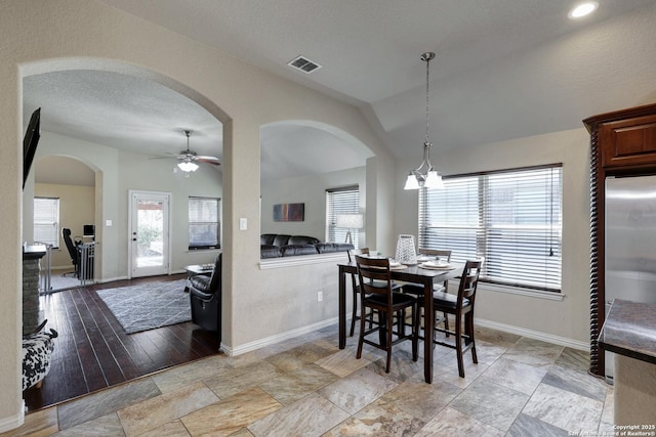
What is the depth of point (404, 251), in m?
3.156
